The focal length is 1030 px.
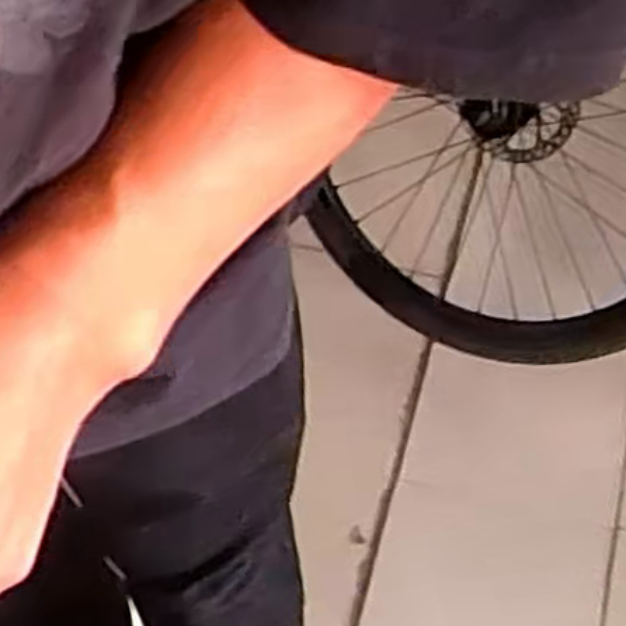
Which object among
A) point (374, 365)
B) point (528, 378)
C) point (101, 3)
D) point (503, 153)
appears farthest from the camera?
point (528, 378)

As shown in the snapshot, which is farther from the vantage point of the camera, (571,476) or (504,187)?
(571,476)

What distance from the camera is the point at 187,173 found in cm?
35.2

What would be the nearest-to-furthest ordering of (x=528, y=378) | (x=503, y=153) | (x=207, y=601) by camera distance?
(x=207, y=601)
(x=503, y=153)
(x=528, y=378)

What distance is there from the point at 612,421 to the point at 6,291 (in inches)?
46.42

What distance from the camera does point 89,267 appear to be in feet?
1.14

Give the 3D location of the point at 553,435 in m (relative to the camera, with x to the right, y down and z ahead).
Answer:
(0.346, 0.177, 1.453)

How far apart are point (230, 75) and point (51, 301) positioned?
0.09 m

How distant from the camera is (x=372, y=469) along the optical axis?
1314 mm

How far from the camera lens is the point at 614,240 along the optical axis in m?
1.26

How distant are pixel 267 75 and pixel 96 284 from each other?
0.291 feet

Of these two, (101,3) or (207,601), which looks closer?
(101,3)

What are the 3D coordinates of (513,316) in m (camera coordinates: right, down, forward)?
(0.257, 0.006, 1.317)

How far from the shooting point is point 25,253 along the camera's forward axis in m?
0.34

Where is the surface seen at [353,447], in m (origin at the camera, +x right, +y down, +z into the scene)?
(0.053, 0.175, 1.325)

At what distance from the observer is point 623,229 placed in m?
1.26

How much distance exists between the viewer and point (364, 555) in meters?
1.27

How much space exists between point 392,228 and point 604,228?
26.5 centimetres

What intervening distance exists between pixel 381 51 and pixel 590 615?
3.586 feet

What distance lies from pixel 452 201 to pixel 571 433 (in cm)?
37.7

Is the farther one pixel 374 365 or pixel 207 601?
pixel 374 365

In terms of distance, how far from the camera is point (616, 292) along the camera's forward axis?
49.72 inches

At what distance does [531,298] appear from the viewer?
1.29 meters
